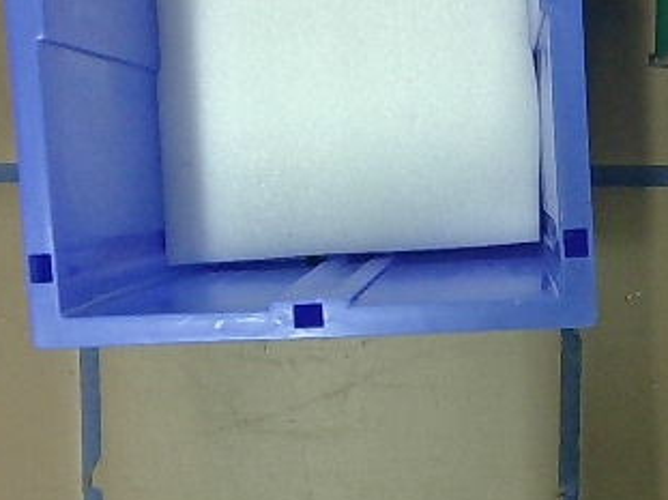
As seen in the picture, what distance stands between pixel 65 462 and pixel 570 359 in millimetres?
263

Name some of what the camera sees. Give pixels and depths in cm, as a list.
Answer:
- bin (89,155): 40.0 cm

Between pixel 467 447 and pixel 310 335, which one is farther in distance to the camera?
pixel 467 447

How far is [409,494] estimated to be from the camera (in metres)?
0.499

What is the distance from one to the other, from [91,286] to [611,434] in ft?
0.833

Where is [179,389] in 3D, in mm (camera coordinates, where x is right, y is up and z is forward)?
(-77, -70, 517)

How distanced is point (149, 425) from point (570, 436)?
0.697 feet

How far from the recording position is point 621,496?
1.572 ft

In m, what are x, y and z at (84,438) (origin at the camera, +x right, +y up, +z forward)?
(-0.126, -0.096, 0.529)

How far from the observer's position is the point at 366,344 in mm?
496

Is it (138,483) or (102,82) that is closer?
(102,82)

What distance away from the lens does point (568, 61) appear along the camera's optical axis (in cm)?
33.3

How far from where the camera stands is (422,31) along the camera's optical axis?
44.3 cm

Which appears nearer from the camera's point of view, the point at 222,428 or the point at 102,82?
the point at 102,82

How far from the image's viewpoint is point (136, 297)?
0.413 m

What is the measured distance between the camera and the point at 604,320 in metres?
0.472

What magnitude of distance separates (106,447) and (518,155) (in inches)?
10.18

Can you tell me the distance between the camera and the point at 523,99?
1.441 feet
